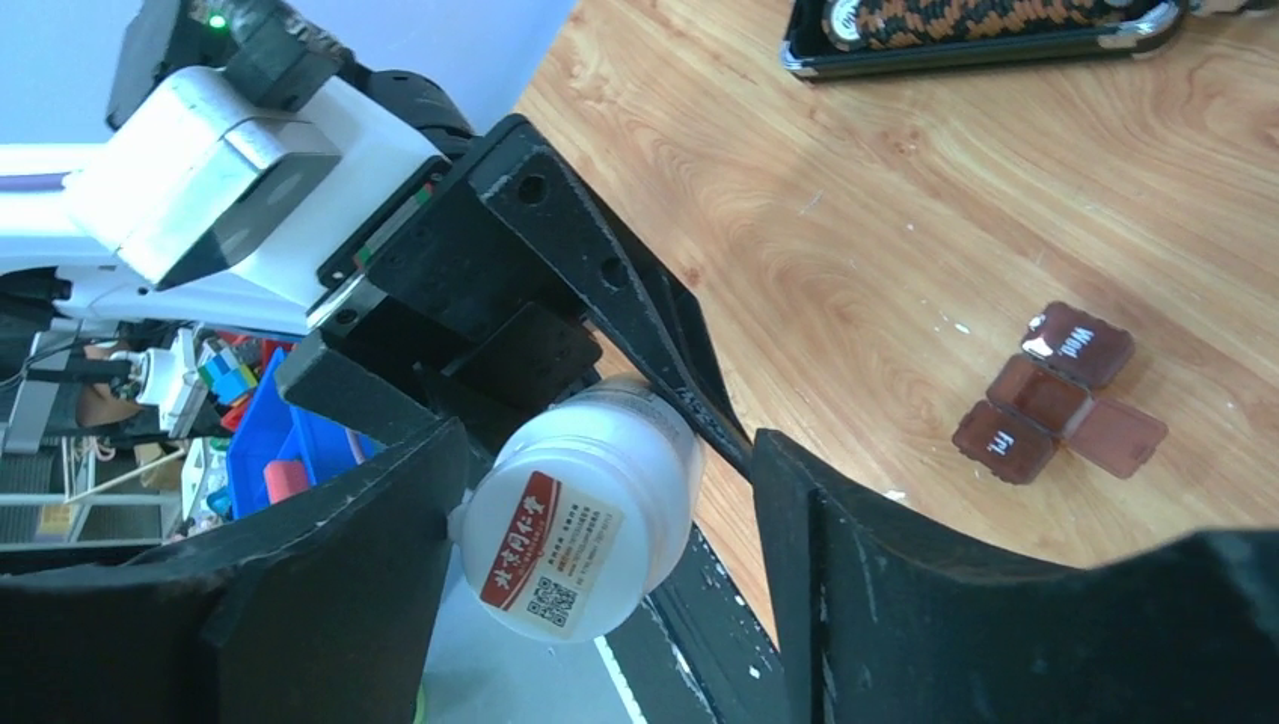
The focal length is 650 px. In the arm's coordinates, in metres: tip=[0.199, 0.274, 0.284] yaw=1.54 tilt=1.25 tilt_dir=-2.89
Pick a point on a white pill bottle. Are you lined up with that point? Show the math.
White pill bottle: at (570, 527)
Spot straight below the gripper: (670, 447)
Gap right in the picture ≈ 0.004 m
Gap up in the picture ≈ -0.021 m
Picture right, in the arm's axes = (cos(yaw), sin(yaw)) = (cos(1.54), sin(1.54)) = (0.031, 1.000)
Picture up, in the arm's axes = (-sin(yaw), cos(yaw)) = (-1.000, 0.031)
Move = gap right × picture right + gap up × picture up = 0.004 × (0.031, 1.000) + (-0.021) × (-1.000, 0.031) = (0.021, 0.003) m
Target = tip + move = (0.199, 0.274) + (0.021, 0.003) = (0.220, 0.277) m
Distance to move = √(0.021² + 0.003²) = 0.021 m
Lined up (within 0.02 m)? 0.021 ≥ 0.02, so no
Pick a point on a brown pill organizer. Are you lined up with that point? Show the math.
Brown pill organizer: at (1041, 411)
Spot straight below the gripper: (670, 447)
Gap right in the picture ≈ 0.051 m
Gap up in the picture ≈ 0.035 m
Picture right, in the arm's axes = (cos(yaw), sin(yaw)) = (cos(1.54), sin(1.54)) = (0.031, 1.000)
Picture up, in the arm's axes = (-sin(yaw), cos(yaw)) = (-1.000, 0.031)
Move = gap right × picture right + gap up × picture up = 0.051 × (0.031, 1.000) + 0.035 × (-1.000, 0.031) = (-0.033, 0.052) m
Target = tip + move = (0.199, 0.274) + (-0.033, 0.052) = (0.166, 0.326) m
Distance to move = √((-0.033)² + 0.052²) = 0.062 m
Lined up (within 0.02 m)? 0.062 ≥ 0.02, so no
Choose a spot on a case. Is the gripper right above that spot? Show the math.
Case: at (1134, 36)
Spot straight below the gripper: (670, 447)
Gap right in the picture ≈ 0.116 m
Gap up in the picture ≈ 0.200 m
Picture right, in the arm's axes = (cos(yaw), sin(yaw)) = (cos(1.54), sin(1.54)) = (0.031, 1.000)
Picture up, in the arm's axes = (-sin(yaw), cos(yaw)) = (-1.000, 0.031)
Move = gap right × picture right + gap up × picture up = 0.116 × (0.031, 1.000) + 0.200 × (-1.000, 0.031) = (-0.196, 0.122) m
Target = tip + move = (0.199, 0.274) + (-0.196, 0.122) = (0.003, 0.396) m
Distance to move = √((-0.196)² + 0.122²) = 0.231 m
Lined up (within 0.02 m)? 0.231 ≥ 0.02, so no
